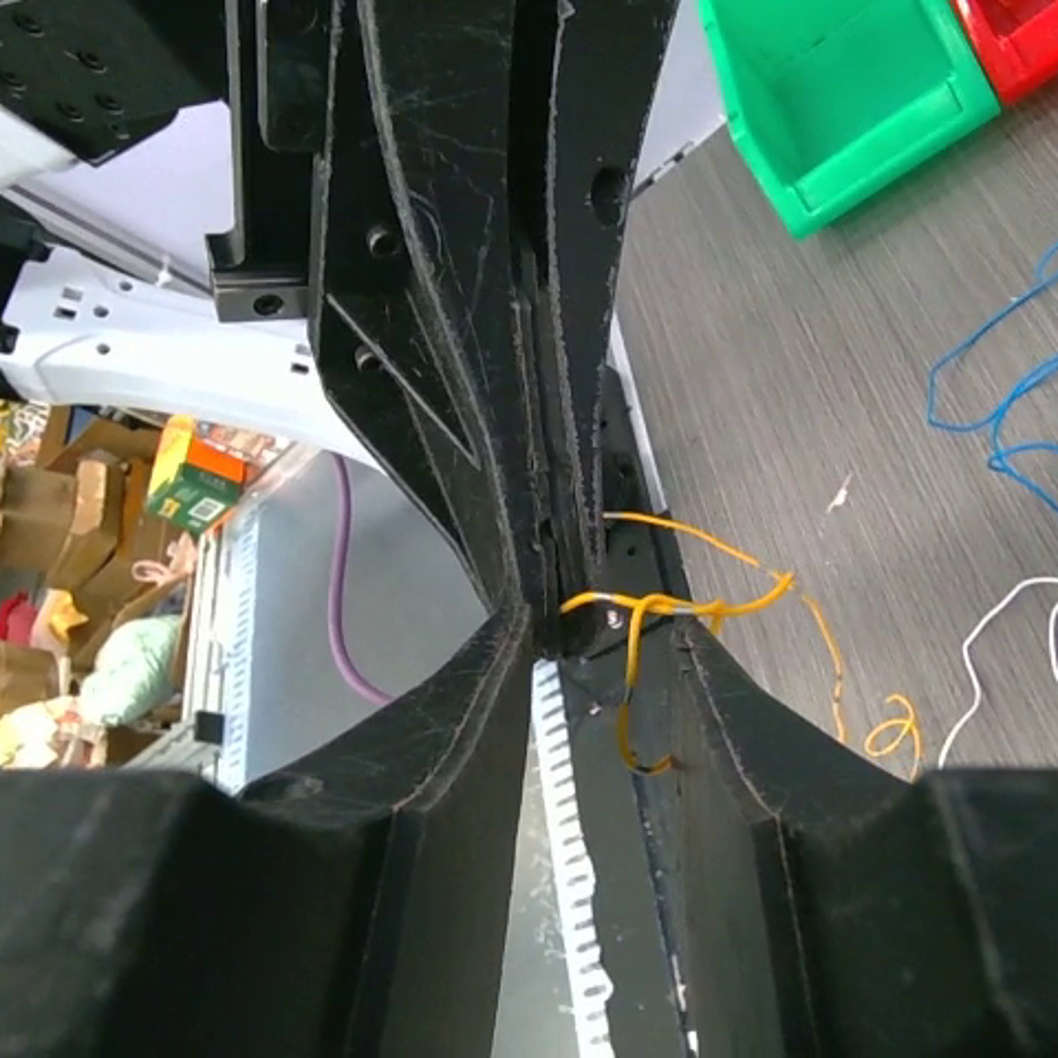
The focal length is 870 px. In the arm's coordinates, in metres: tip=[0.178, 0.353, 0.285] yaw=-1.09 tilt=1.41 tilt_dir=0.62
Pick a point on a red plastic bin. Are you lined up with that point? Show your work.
Red plastic bin: at (1030, 42)
Going straight down, the gripper lands at: (1039, 826)
Error right in the image ≈ 0.084 m
Error up in the image ≈ 0.344 m
Image right, in the arm's axes = (cos(yaw), sin(yaw)) = (cos(-1.09), sin(-1.09)) = (0.462, -0.887)
Image up, in the arm's axes = (-sin(yaw), cos(yaw)) = (0.887, 0.462)
Move = error right × image right + error up × image up = 0.084 × (0.462, -0.887) + 0.344 × (0.887, 0.462) = (0.344, 0.084) m
Target = tip + move = (0.178, 0.353) + (0.344, 0.084) = (0.522, 0.437) m
Length of the move = √(0.344² + 0.084²) = 0.354 m
Lined up (within 0.02 m)? 0.354 ≥ 0.02, so no
